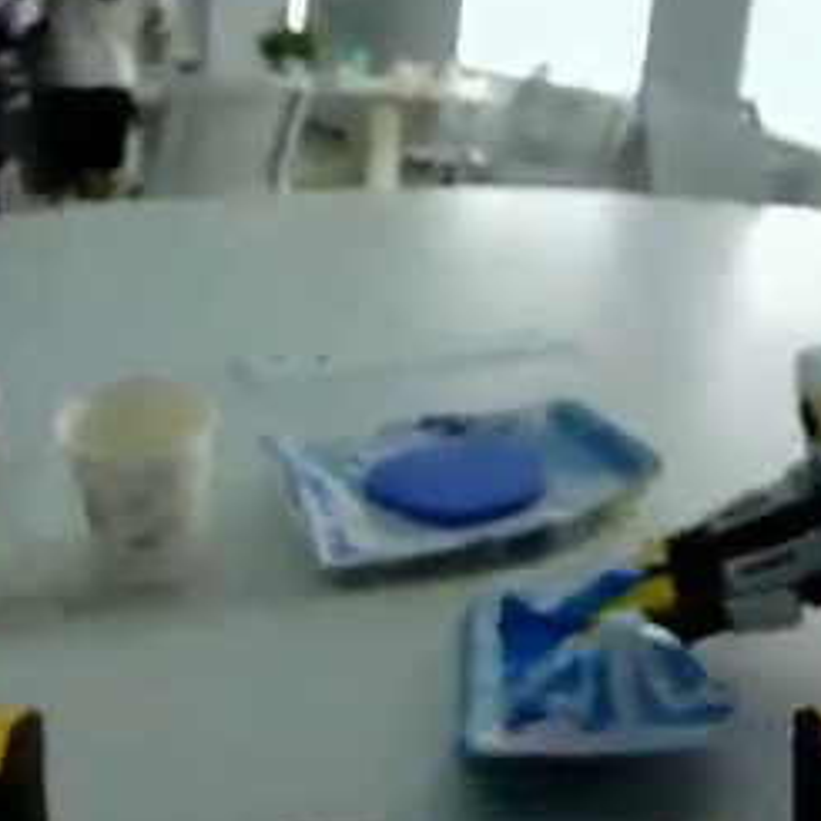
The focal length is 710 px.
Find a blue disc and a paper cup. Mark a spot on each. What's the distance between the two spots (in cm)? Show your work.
Blue disc: pixel (457, 484), depth ≈ 38.2 cm
Paper cup: pixel (152, 534), depth ≈ 28.7 cm
Difference in the image plane ≈ 13.6 cm
Depth difference = 38.2 − 28.7 = 9.5 cm
Straight-line distance = √(difference in the image plane² + depth difference²) = √(13.6² + 9.5²) = 16.6 cm
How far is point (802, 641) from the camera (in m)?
0.308
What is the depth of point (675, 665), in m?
0.245
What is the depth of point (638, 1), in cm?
289.9
